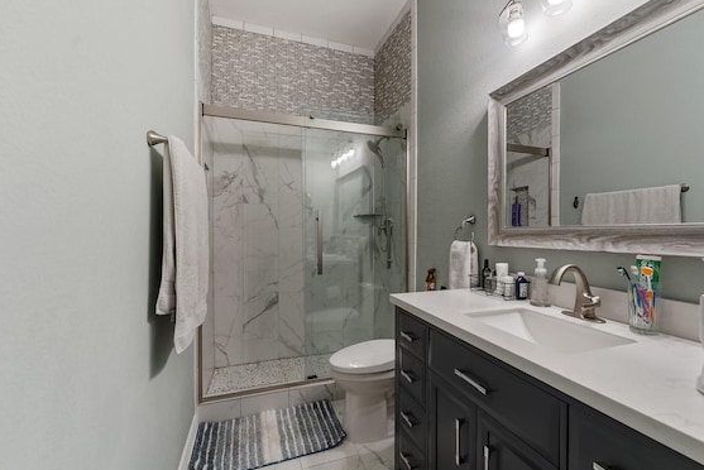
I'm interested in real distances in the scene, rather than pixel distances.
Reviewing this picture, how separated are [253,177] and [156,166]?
1.56 m

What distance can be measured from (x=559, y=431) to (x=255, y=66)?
289cm

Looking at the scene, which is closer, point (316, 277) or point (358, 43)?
point (316, 277)

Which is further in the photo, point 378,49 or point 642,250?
point 378,49

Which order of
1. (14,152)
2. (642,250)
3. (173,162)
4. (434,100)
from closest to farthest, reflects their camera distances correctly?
(14,152)
(642,250)
(173,162)
(434,100)

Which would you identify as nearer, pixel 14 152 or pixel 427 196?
pixel 14 152

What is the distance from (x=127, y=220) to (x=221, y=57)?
7.05 feet

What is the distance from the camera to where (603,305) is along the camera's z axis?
101 cm

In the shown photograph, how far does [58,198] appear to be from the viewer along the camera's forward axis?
58 cm

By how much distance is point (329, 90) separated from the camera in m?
2.79

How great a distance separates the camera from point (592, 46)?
1029 mm

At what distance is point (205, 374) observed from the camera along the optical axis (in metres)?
2.34

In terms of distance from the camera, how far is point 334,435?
1.84m

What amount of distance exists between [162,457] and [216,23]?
9.12 ft

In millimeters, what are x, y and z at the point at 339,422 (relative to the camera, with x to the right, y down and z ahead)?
(-69, 1138, 1972)

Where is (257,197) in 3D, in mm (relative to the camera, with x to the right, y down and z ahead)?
(-778, -312, 2731)

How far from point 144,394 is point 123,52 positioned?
0.97 meters

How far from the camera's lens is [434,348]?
3.59 feet

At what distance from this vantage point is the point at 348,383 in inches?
67.9

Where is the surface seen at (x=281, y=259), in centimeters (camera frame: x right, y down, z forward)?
(-59, 21, 279)

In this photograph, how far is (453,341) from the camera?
3.23 ft

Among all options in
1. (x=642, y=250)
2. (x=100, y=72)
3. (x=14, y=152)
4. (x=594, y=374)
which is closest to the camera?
(x=14, y=152)

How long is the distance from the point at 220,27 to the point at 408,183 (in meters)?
1.89
